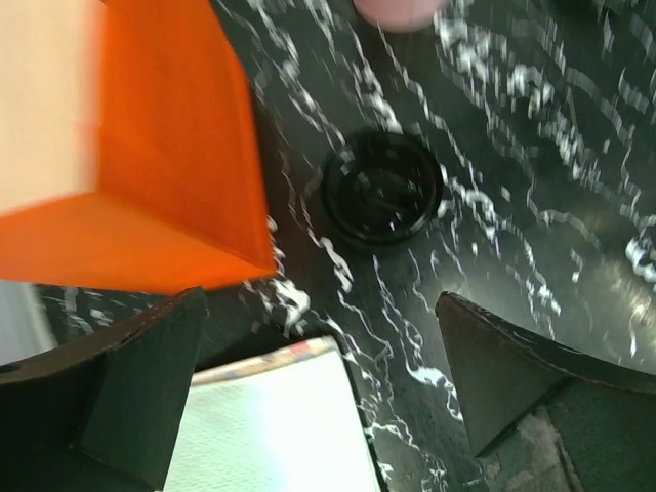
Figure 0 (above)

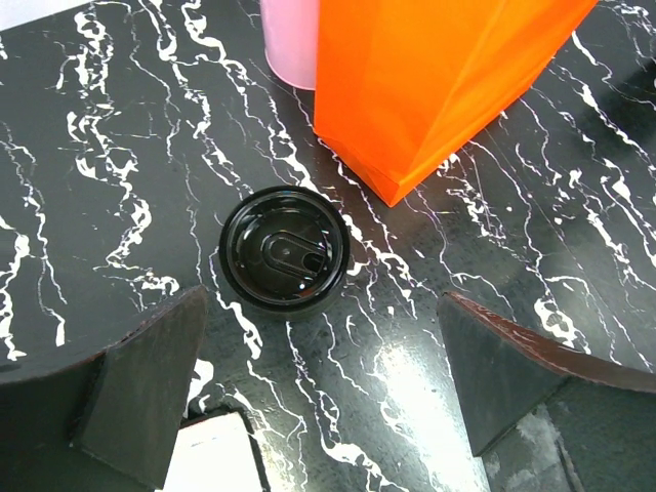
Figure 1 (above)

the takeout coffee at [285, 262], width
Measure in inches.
3.5 inches
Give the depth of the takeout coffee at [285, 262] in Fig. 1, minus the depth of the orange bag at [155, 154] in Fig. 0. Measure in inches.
4.8 inches
